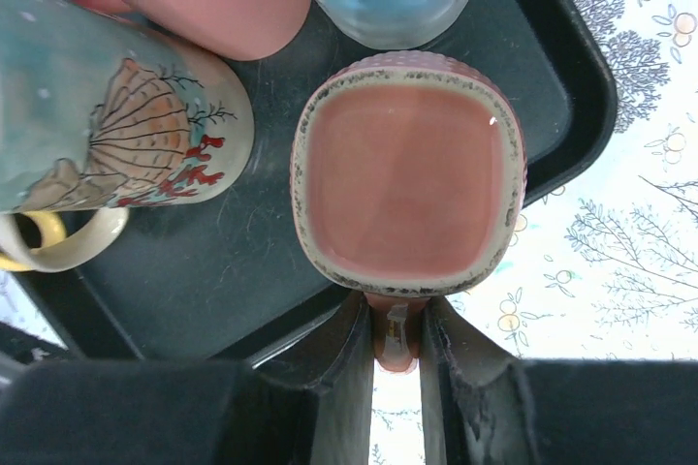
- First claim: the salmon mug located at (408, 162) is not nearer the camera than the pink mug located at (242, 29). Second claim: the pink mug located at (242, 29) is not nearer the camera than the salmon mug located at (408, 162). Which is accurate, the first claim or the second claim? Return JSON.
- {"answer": "the second claim"}
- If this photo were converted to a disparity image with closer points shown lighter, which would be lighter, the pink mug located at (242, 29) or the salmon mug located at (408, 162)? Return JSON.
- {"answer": "the salmon mug"}
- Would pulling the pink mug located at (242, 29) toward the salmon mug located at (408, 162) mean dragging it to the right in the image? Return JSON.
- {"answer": "yes"}
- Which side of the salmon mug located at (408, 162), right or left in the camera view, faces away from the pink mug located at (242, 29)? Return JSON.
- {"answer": "right"}
